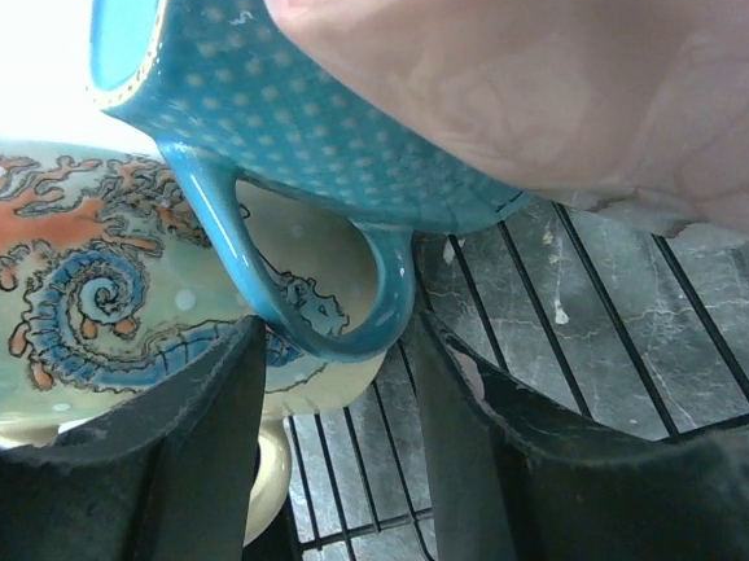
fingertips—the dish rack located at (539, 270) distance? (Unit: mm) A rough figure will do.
Something like 73 mm.

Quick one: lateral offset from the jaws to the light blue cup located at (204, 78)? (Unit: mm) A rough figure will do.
Best guess: 21 mm to the left.

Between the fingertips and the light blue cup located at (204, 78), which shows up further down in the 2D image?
In the 2D image, the fingertips appear further down.

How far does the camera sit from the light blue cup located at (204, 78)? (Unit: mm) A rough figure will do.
94 mm, roughly.

